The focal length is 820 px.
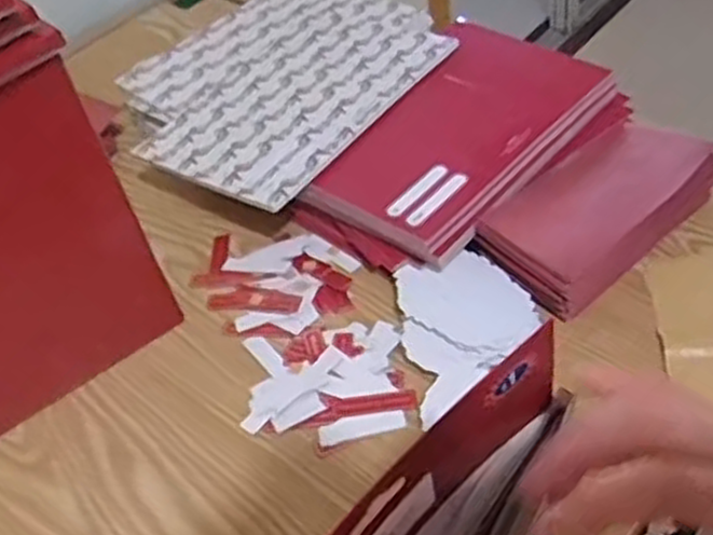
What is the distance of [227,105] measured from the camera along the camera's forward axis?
73.6cm

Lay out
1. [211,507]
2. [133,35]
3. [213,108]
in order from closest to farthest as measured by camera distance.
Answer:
[211,507], [213,108], [133,35]

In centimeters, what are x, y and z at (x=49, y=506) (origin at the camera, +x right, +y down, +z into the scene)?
(-19.7, 15.5, 54.8)

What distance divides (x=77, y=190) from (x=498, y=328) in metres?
0.292

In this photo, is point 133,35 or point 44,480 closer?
point 44,480

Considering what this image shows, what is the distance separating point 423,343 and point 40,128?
0.275m

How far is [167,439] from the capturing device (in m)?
0.570

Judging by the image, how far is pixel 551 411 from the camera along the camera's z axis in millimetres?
337

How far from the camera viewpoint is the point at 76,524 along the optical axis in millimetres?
536

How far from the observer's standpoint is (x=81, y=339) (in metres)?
0.613

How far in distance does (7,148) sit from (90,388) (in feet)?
0.628

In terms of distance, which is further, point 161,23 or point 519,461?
point 161,23

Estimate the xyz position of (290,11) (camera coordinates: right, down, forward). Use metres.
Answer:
(-0.063, -0.251, 0.830)

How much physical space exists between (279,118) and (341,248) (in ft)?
0.409

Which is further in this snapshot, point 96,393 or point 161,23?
point 161,23

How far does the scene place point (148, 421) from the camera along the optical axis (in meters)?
0.584

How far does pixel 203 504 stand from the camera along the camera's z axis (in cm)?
53.1

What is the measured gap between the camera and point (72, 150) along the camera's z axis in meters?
0.525

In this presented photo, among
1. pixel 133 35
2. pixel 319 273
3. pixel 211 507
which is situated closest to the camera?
pixel 211 507

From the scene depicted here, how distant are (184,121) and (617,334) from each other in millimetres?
407

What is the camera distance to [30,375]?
60.5cm

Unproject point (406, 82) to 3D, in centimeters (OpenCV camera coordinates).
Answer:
(4.3, -15.4, 69.6)

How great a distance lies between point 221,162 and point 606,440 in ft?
1.587
